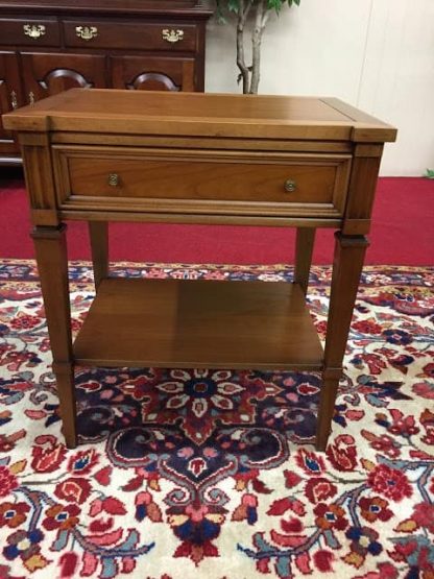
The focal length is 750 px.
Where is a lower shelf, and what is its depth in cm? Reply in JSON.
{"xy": [199, 327], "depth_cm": 139.0}
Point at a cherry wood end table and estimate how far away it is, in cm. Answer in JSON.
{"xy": [200, 189], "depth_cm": 113.9}
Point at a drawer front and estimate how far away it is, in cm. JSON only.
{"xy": [203, 181], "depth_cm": 113.4}
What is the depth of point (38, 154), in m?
1.102
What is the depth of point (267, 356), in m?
1.299
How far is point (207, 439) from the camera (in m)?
1.341
